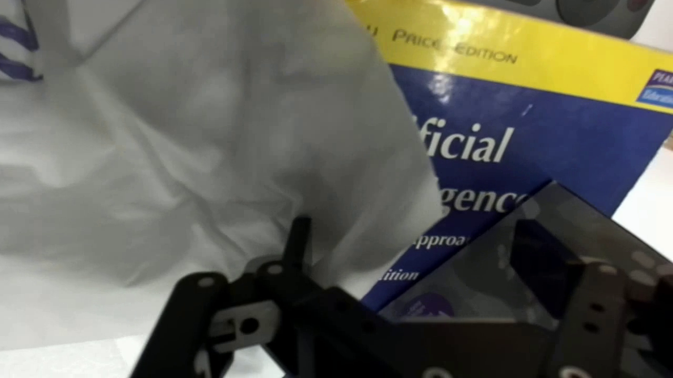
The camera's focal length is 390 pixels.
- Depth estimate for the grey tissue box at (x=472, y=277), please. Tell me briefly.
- It's 18.4cm away.
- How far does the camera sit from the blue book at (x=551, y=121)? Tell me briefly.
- Its depth is about 16.7cm.
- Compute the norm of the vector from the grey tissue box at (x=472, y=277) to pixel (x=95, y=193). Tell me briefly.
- approx 16.3cm
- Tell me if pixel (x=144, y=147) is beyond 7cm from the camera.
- yes
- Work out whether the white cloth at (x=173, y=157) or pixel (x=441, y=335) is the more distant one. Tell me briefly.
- The white cloth at (x=173, y=157), it's more distant.
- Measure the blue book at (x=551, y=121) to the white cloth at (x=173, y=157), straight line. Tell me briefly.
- Just about 15.7cm.
